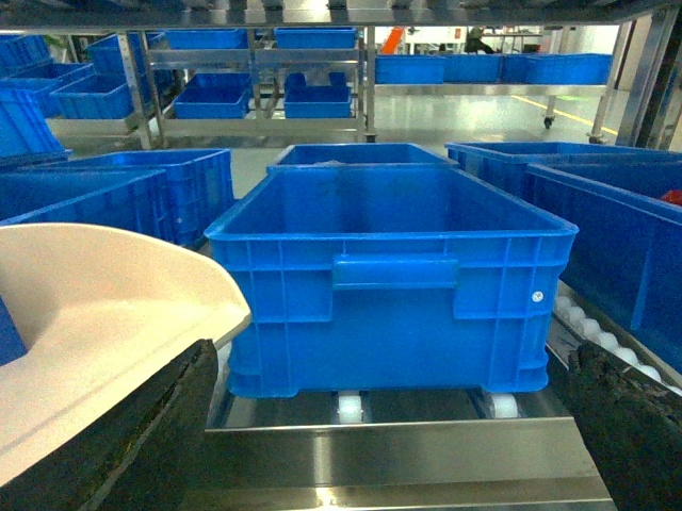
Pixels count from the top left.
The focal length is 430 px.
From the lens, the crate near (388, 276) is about 34cm away.
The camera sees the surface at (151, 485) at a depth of 7cm.
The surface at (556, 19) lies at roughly 100cm from the camera.
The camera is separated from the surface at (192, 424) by 9cm.
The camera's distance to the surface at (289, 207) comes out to 75cm.
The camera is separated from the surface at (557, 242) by 35cm.
